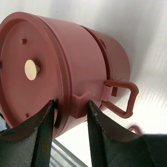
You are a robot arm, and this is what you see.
Give me the fingertip distance to the lunch box at pixel 66,64.
1) 42 mm
2) 80 mm
Answer:
1)
